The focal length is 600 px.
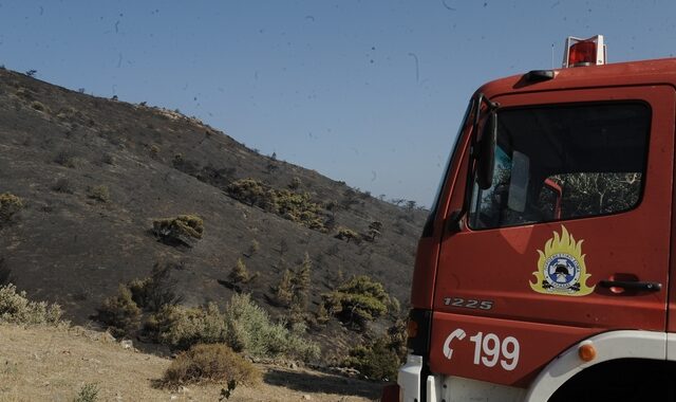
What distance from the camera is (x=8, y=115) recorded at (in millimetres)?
38812

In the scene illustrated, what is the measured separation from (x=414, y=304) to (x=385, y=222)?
197 feet

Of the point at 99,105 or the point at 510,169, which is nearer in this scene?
the point at 510,169

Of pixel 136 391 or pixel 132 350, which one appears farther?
pixel 132 350

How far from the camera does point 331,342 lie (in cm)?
2528

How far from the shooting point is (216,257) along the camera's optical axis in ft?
99.0

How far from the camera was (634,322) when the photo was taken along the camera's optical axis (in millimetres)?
2889

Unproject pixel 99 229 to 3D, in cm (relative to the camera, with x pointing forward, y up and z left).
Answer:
(2781, -130, 1108)

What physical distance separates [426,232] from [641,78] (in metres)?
1.43

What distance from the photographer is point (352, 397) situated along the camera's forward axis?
9.76 meters

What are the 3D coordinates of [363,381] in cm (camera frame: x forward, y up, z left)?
(1311, -395, -57)

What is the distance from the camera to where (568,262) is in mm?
3070

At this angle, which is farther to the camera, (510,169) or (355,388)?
(355,388)

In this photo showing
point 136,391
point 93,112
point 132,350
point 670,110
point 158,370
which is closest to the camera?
point 670,110

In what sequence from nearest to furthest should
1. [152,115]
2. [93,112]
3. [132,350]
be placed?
[132,350]
[93,112]
[152,115]

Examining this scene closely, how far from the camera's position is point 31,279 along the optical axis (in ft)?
73.7

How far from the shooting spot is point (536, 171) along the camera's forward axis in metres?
3.57

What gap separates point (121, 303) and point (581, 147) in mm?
20552

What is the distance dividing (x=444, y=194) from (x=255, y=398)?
5.90 m

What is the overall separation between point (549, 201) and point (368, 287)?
89.9 ft

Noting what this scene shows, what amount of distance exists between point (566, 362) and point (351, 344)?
77.5 ft

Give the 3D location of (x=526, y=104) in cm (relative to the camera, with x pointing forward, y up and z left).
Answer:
(344, 56, -108)

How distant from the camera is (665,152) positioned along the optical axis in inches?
119
